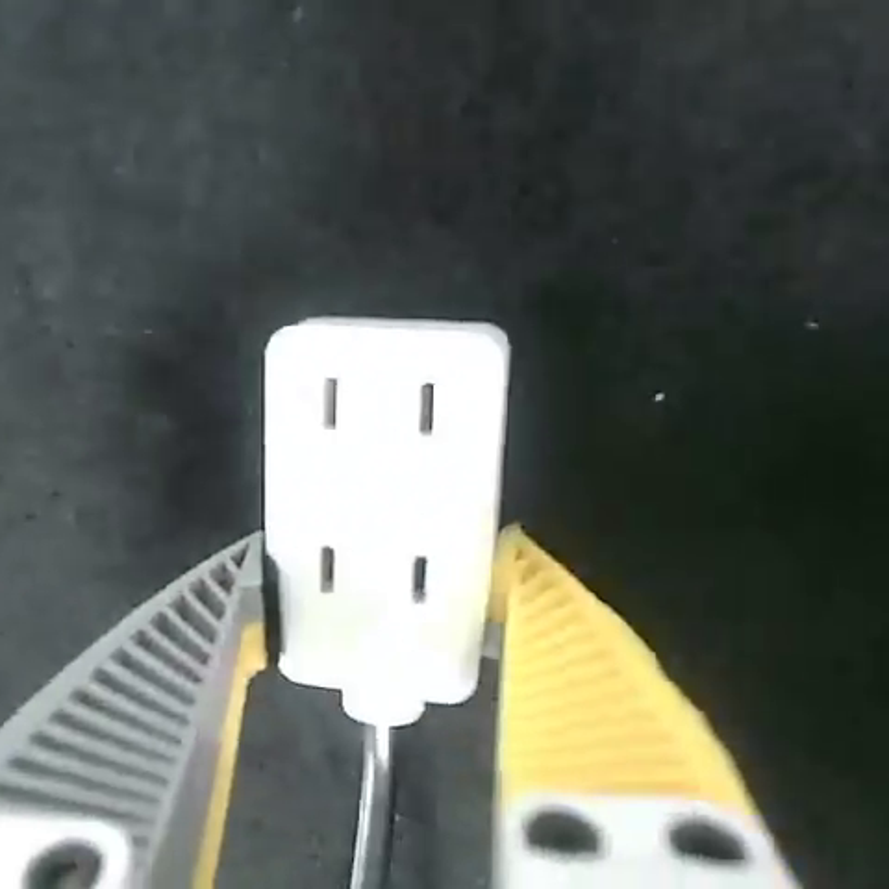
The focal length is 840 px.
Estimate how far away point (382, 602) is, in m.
0.109
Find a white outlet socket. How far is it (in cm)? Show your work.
Position in the image: (389, 502)
Opposite edges: (278, 600), (486, 607)
Size in pixels = √((486 - 278)² + (607 - 600)²) = 208 px
Real size ≈ 2.7 cm
Distance = focal length · real size / size in pixels = 840 · 2.7 / 208 = 10.9 cm
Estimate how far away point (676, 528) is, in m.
0.115
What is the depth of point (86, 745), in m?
0.087
